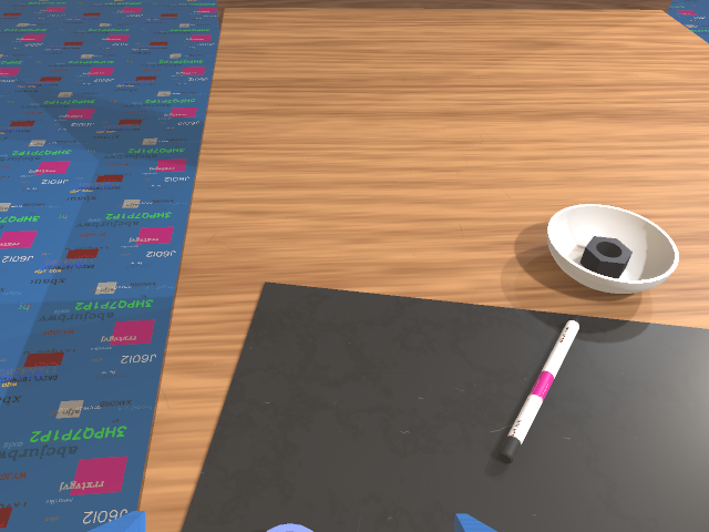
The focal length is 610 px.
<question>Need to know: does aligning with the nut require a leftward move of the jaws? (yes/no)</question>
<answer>no</answer>
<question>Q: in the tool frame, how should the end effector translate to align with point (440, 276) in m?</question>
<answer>0.087 to the right / 0.068 up</answer>
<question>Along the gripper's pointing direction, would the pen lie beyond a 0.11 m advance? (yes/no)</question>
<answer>yes</answer>
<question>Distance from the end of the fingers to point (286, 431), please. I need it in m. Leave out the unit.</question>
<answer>0.229</answer>
